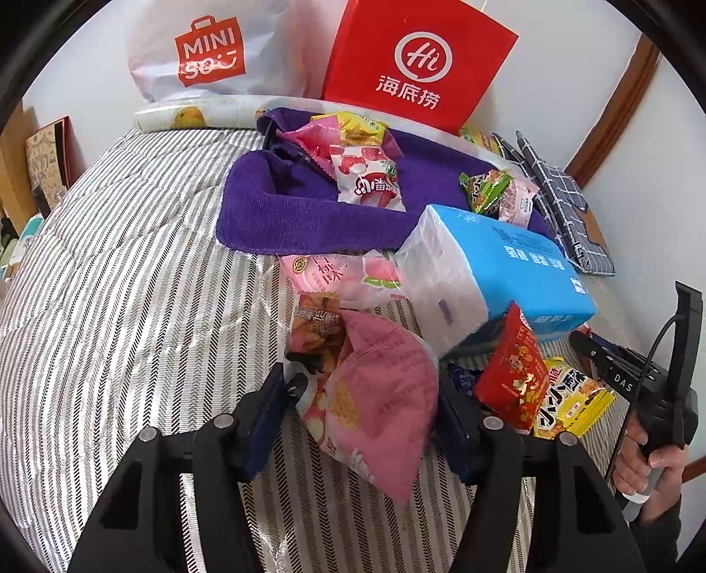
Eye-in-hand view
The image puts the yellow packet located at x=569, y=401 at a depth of 12 cm.
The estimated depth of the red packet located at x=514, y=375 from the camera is 10 cm.
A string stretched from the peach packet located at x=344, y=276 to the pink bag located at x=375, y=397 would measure 7 cm.
